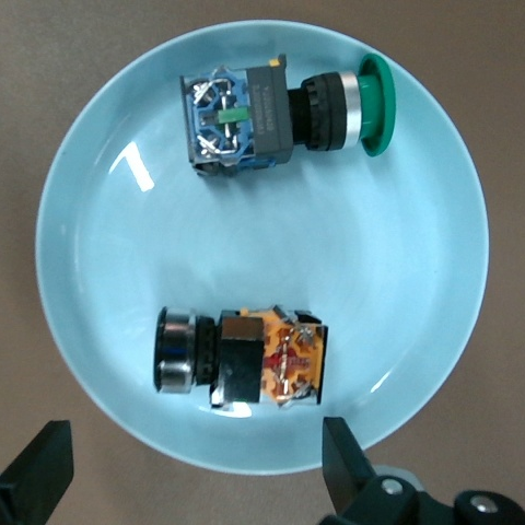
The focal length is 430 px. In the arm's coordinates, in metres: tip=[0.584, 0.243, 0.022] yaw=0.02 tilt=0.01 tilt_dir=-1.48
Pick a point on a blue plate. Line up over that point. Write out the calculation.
Blue plate: at (368, 243)
Going straight down, the gripper lands at: (203, 400)
Error right in the picture ≈ 0.074 m
Error up in the picture ≈ 0.069 m
Picture right, in the arm's axes = (cos(yaw), sin(yaw)) = (cos(0.02), sin(0.02)) = (1.000, 0.020)
Picture up, in the arm's axes = (-sin(yaw), cos(yaw)) = (-0.020, 1.000)
Move = error right × picture right + error up × picture up = 0.074 × (1.000, 0.020) + 0.069 × (-0.020, 1.000) = (0.073, 0.070) m
Goal = tip + move = (0.584, 0.243) + (0.073, 0.070) = (0.657, 0.313) m
Length of the move = √(0.073² + 0.070²) = 0.101 m
Lined up to begin with (within 0.02 m)? 0.101 ≥ 0.02, so no
